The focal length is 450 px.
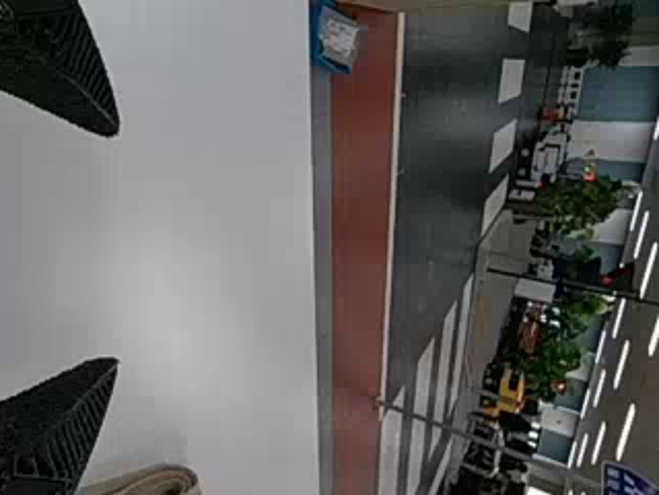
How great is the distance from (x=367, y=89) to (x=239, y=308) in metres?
2.293

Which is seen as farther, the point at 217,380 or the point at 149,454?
the point at 217,380

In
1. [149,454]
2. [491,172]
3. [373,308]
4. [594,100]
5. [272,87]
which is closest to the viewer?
[149,454]

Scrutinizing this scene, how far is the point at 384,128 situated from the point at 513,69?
4635 millimetres

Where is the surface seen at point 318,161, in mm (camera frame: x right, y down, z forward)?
(-58, -411, 2149)

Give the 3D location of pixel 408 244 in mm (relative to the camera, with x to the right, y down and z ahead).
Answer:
(617, -25, 3580)

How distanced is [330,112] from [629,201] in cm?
1003.3

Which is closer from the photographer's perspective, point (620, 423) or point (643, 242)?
point (620, 423)

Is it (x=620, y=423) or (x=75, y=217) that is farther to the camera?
(x=620, y=423)

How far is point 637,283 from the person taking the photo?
8.279 m

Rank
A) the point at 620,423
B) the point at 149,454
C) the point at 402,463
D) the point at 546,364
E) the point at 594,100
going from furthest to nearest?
1. the point at 594,100
2. the point at 546,364
3. the point at 620,423
4. the point at 402,463
5. the point at 149,454

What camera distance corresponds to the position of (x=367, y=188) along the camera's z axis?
2725mm

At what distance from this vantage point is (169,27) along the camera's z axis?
30.2 cm

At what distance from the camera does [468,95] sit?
451.4 centimetres

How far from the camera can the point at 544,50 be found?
847.8 centimetres

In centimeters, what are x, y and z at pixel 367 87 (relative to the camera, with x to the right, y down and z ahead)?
(20.8, -88.9, 250.0)

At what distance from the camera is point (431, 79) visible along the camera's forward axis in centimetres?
343.7

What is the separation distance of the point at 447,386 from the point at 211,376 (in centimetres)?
598.4

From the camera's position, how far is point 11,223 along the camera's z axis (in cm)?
23.2

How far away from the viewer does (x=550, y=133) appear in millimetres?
10225

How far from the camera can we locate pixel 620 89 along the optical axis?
36.024 ft

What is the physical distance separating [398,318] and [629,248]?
830.7 centimetres

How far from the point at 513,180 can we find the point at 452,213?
14.127ft
